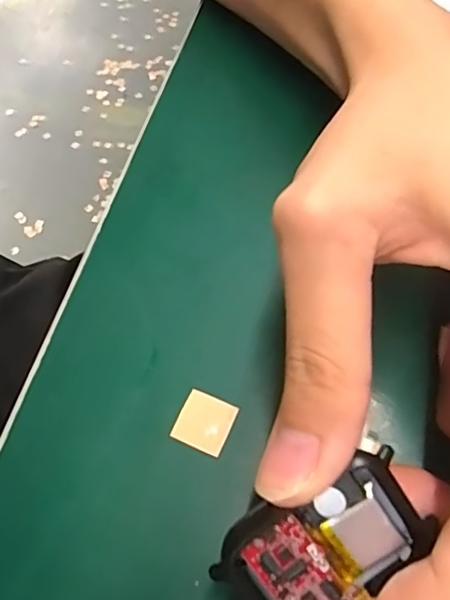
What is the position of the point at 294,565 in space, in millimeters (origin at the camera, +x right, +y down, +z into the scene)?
(16, 59, 142)

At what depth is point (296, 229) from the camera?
0.445ft

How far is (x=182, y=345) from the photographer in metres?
0.186

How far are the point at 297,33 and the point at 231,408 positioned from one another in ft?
0.446

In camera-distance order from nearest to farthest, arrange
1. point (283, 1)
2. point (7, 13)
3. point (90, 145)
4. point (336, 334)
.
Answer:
point (336, 334)
point (283, 1)
point (90, 145)
point (7, 13)

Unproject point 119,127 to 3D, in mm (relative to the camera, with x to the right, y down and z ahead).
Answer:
(-235, -389, 1229)

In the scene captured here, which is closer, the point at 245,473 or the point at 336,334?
the point at 336,334

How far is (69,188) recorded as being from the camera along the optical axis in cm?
118.0

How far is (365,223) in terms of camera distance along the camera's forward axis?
0.441 ft

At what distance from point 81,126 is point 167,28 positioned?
38.8 centimetres

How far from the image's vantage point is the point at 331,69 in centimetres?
19.2

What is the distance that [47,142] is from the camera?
125.2cm

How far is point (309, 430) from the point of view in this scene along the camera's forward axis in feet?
0.438

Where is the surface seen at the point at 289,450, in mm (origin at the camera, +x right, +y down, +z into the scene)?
(14, 32, 133)

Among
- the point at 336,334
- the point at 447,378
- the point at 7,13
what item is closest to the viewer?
the point at 336,334

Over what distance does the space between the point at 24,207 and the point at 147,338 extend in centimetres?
106.4

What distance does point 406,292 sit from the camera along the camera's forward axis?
6.66 inches

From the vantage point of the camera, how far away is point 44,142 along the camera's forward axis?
125.2 cm

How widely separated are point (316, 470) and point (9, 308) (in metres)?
0.292

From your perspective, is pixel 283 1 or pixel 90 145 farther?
pixel 90 145

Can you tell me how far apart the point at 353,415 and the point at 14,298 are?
29.5 centimetres

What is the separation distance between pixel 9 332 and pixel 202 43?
217 mm
